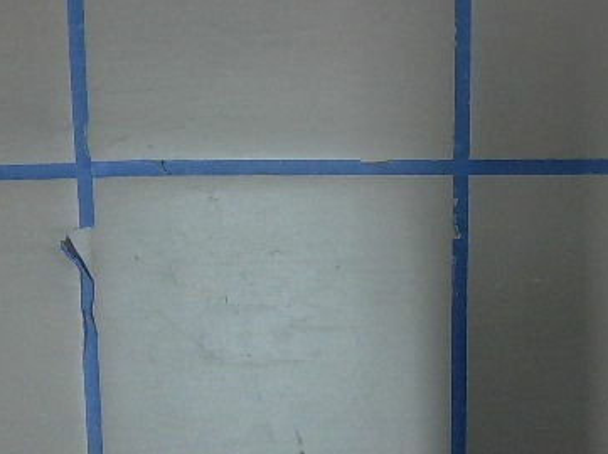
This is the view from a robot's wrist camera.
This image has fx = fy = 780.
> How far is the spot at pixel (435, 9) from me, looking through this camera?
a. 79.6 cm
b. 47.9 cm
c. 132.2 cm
b
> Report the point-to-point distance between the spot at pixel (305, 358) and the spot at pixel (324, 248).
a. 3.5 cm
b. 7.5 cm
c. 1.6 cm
b
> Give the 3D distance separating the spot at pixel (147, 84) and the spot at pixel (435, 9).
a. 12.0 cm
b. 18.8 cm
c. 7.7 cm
b
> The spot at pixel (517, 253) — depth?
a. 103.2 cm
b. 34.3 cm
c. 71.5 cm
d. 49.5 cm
d
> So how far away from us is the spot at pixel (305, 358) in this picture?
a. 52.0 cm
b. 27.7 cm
a
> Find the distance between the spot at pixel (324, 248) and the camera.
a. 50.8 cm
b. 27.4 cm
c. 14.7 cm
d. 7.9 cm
a
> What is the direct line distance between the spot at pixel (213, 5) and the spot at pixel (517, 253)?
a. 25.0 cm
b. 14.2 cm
a
